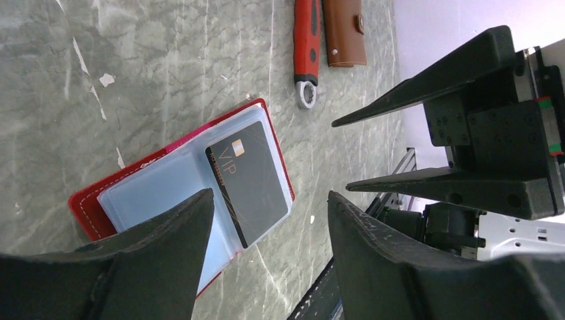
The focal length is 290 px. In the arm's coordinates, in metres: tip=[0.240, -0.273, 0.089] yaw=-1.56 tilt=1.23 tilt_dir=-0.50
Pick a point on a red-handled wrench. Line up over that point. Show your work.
Red-handled wrench: pixel (306, 40)
Spot straight below the gripper: (181, 191)
Gap right in the image ≈ 0.120 m
Gap up in the image ≈ 0.150 m
Image right, in the arm's axes = (cos(yaw), sin(yaw)) = (cos(-1.56), sin(-1.56)) = (0.011, -1.000)
Image up, in the arm's axes = (-sin(yaw), cos(yaw)) = (1.000, 0.011)
Move = gap right · image right + gap up · image up = 0.120 · (0.011, -1.000) + 0.150 · (1.000, 0.011) = (0.151, -0.118) m
New position = tip + move = (0.240, -0.273) + (0.151, -0.118) = (0.391, -0.391) m
Length of the move = √(0.151² + (-0.118)²) = 0.192 m
Lined up before moving (within 0.02 m)? 0.192 ≥ 0.02, so no
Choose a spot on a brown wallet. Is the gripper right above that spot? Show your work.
Brown wallet: pixel (344, 30)
Spot straight below the gripper: (181, 191)
Gap right in the image ≈ 0.196 m
Gap up in the image ≈ 0.192 m
Image right, in the arm's axes = (cos(yaw), sin(yaw)) = (cos(-1.56), sin(-1.56)) = (0.011, -1.000)
Image up, in the arm's axes = (-sin(yaw), cos(yaw)) = (1.000, 0.011)
Move = gap right · image right + gap up · image up = 0.196 · (0.011, -1.000) + 0.192 · (1.000, 0.011) = (0.194, -0.194) m
New position = tip + move = (0.240, -0.273) + (0.194, -0.194) = (0.434, -0.467) m
Length of the move = √(0.194² + (-0.194)²) = 0.274 m
Lined up (within 0.02 m)? 0.274 ≥ 0.02, so no
